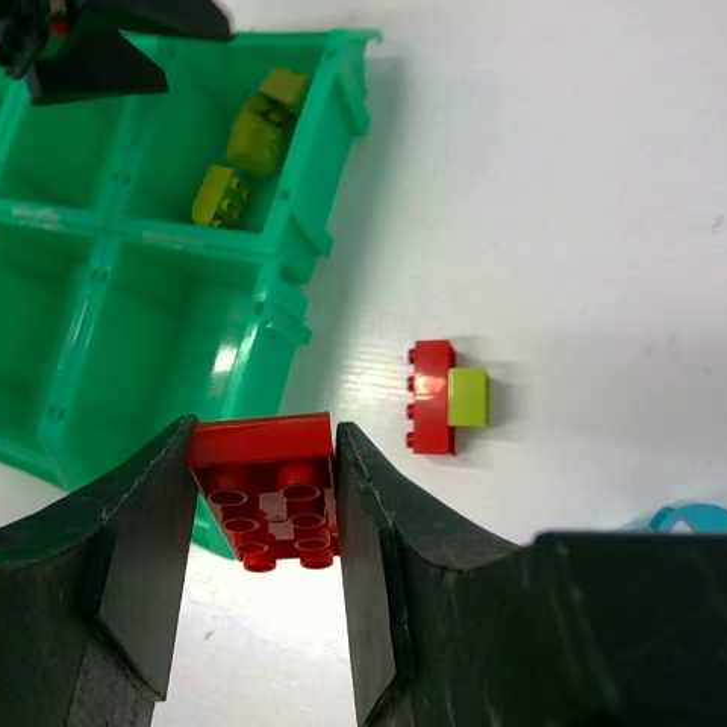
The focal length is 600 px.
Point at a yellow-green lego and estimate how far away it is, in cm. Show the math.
Position in the image: (223, 196)
Edge pixels: (200, 190), (244, 208)
Size in pixels = sqrt((244 - 200)^2 + (208 - 190)^2) = 48 px
Real size ≈ 3.2 cm
Distance = focal length * real size / size in pixels = 600 * 3.2 / 48 = 40.0 cm
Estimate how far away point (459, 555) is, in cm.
7.0
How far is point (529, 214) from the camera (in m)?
0.35
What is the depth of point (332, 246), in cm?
40.0
